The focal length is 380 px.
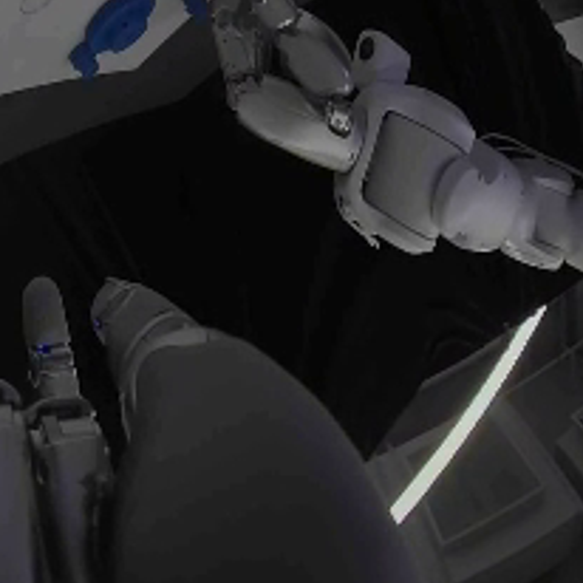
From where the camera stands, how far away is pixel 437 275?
1164 mm

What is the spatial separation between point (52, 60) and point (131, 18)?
6.8cm

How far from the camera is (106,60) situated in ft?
1.07

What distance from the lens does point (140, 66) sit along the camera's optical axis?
430mm

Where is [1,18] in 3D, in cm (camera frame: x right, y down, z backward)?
(-14.6, -13.6, -15.5)

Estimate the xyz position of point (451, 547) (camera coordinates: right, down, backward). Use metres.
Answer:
(1.039, 1.125, -2.051)

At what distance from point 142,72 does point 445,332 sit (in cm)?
112.4

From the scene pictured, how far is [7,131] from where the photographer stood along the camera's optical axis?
28.9cm

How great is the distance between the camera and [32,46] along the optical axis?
0.20 meters

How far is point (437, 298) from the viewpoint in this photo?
47.10 inches

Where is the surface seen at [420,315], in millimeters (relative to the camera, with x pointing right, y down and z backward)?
(400, 48, -1190)

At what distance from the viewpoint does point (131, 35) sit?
270 millimetres

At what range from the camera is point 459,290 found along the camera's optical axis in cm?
122.6

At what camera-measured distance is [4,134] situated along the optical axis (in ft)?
0.95
